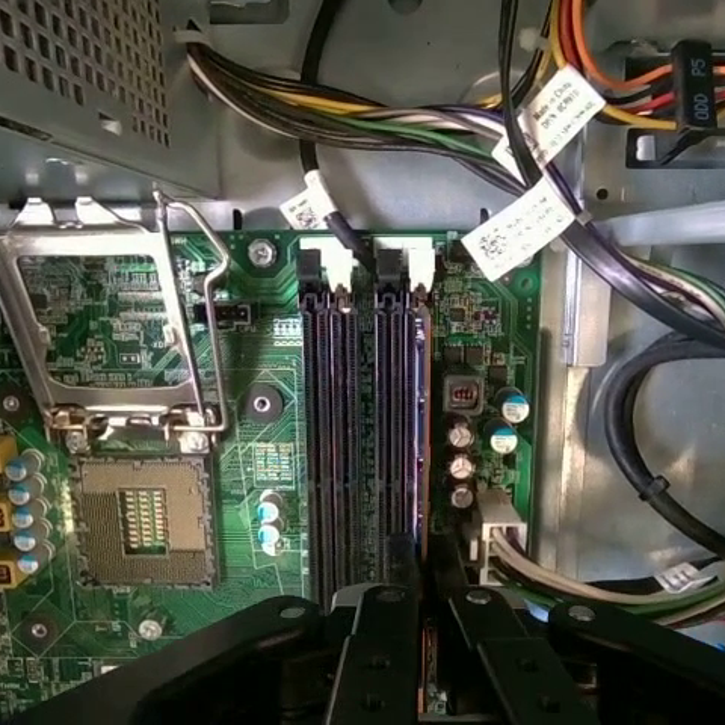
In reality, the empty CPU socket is 41 millimetres wide.
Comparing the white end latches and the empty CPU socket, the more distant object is the empty CPU socket.
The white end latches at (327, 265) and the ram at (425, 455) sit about 57 millimetres from each other.
